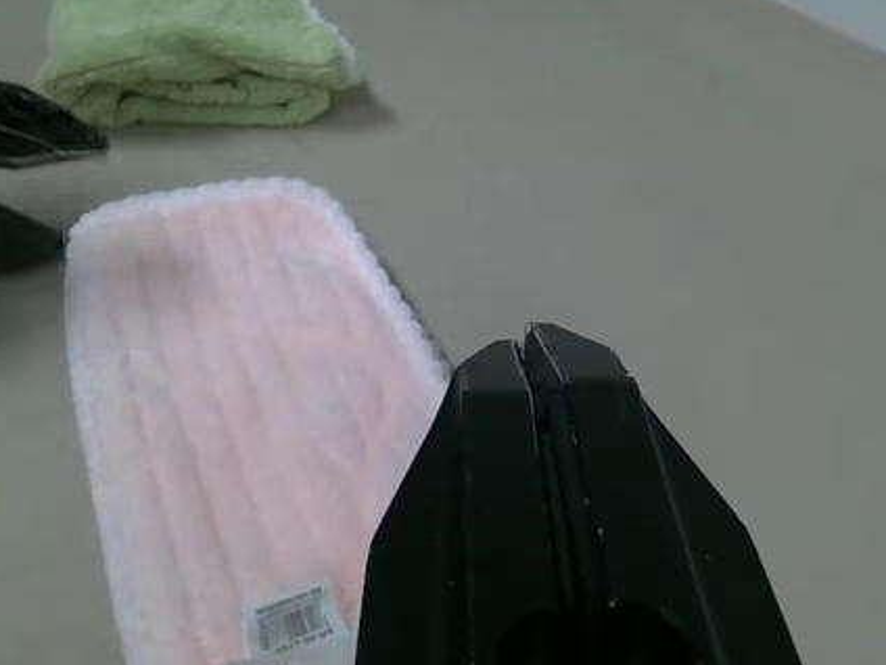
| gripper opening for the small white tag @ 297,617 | 1.3 centimetres |
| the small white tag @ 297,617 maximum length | 2.3 centimetres |
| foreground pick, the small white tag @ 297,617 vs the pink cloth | The small white tag |
